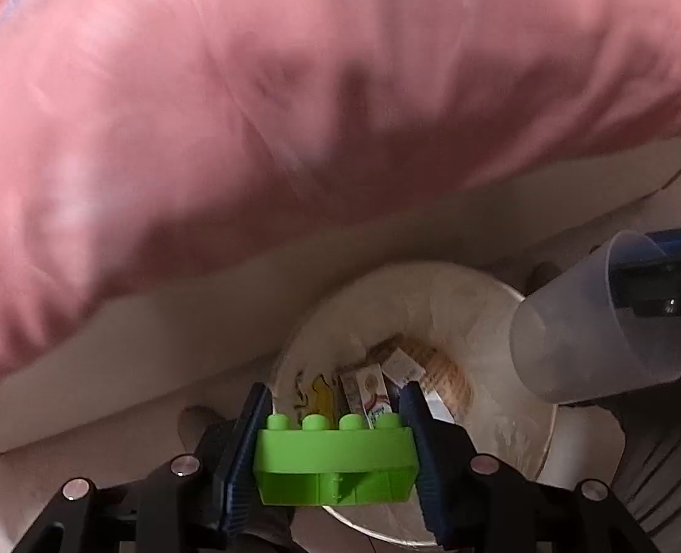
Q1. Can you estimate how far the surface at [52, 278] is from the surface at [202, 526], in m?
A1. ~0.085m

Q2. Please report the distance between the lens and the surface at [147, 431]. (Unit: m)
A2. ~0.566m

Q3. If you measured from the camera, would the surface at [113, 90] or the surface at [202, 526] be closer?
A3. The surface at [202, 526]

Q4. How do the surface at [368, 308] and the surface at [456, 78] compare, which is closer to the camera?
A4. The surface at [456, 78]

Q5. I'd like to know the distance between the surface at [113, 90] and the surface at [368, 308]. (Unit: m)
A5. ~0.318m

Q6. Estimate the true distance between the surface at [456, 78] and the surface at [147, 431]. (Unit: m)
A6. ~0.683m

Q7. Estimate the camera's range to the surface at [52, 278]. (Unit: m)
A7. ~0.091m

